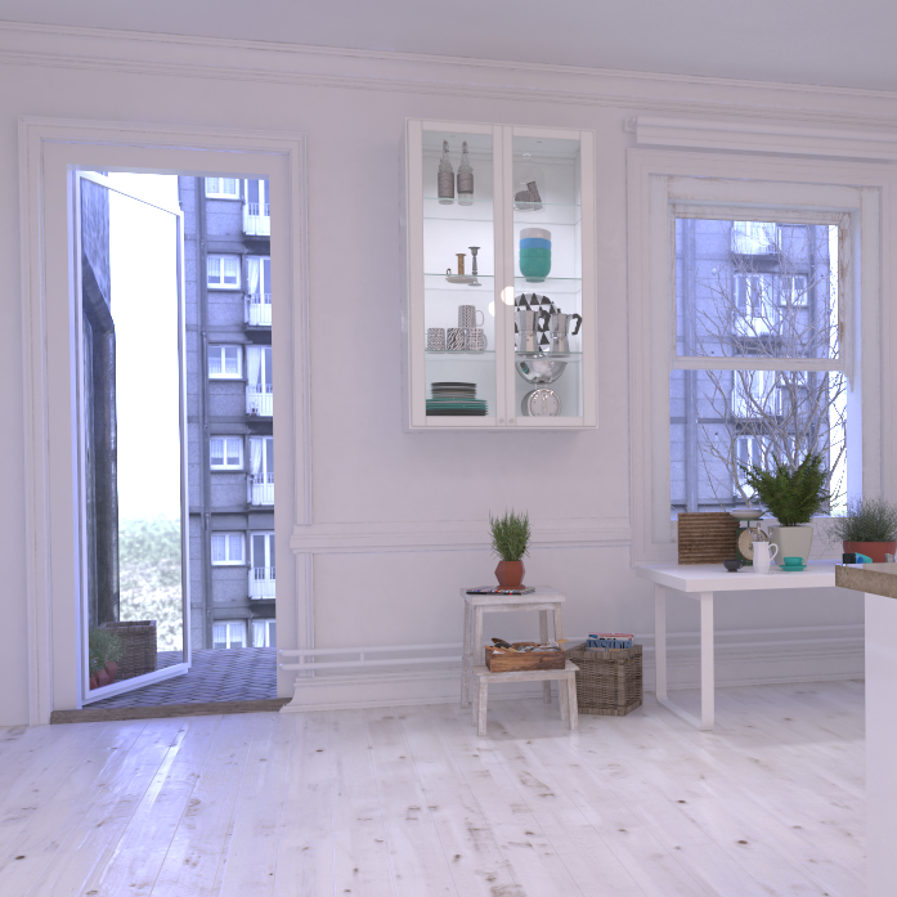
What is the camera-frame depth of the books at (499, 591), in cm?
486.6
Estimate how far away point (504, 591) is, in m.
4.862
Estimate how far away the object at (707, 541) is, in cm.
525.0
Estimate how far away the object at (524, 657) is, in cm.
465.6
